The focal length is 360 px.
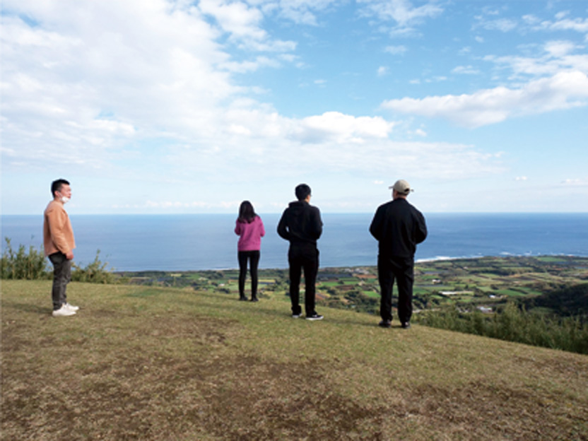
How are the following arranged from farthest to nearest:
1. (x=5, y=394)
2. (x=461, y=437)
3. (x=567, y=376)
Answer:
1. (x=567, y=376)
2. (x=5, y=394)
3. (x=461, y=437)

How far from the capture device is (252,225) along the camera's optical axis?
310 inches

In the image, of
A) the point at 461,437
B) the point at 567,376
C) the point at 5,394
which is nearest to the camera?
the point at 461,437

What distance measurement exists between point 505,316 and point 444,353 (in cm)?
295

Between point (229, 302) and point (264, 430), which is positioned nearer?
point (264, 430)

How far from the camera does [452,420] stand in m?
2.93

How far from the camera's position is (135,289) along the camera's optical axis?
9125 millimetres

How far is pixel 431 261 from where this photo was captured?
244 ft

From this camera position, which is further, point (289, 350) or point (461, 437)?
point (289, 350)

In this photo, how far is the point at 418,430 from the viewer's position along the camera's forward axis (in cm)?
276

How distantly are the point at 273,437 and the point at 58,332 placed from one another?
4011 mm

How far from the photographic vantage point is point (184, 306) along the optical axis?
7.09 meters

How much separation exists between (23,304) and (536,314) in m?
9.95

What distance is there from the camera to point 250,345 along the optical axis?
4680 mm

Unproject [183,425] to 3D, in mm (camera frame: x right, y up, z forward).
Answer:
(-863, -1597, 2793)

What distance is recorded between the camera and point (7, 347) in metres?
4.45

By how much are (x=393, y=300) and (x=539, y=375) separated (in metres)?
19.3

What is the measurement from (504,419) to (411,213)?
3315 mm

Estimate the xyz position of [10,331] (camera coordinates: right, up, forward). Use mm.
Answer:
(-4031, -1581, 5082)

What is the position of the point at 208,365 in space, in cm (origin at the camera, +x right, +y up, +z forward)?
(-95, -162, 399)

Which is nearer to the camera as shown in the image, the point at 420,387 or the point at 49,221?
the point at 420,387

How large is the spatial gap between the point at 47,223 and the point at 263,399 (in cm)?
489

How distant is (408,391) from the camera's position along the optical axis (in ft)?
11.3
